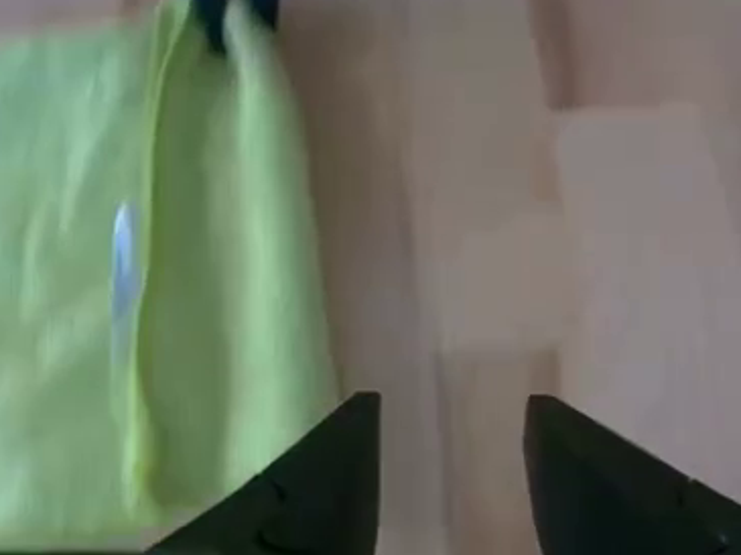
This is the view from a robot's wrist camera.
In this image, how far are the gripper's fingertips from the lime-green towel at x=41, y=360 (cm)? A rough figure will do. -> I estimate 12 cm.
